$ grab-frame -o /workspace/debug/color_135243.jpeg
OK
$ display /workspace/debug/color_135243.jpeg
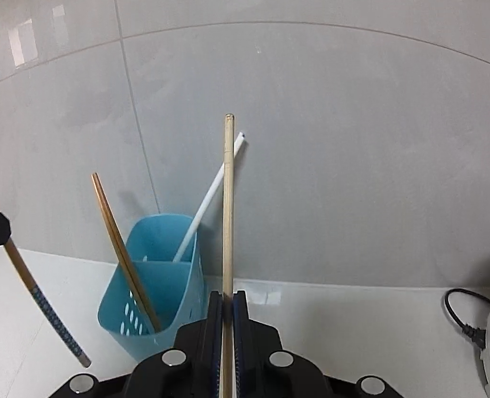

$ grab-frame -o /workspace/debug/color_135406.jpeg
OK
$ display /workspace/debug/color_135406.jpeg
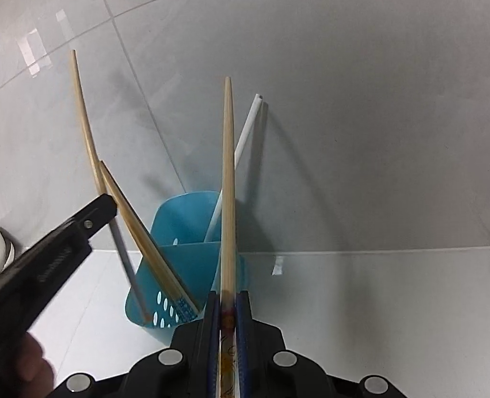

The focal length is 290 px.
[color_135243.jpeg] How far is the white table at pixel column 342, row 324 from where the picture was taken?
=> Roughly 0.344 meters.
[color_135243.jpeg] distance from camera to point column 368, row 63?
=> It's roughly 0.221 meters from the lens.
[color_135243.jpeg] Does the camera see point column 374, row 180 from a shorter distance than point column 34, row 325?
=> yes
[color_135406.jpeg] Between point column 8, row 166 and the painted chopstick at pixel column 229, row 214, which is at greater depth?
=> Point column 8, row 166 is farther.
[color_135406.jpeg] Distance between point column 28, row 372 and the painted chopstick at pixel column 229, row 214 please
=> Best guess: 0.119 meters.
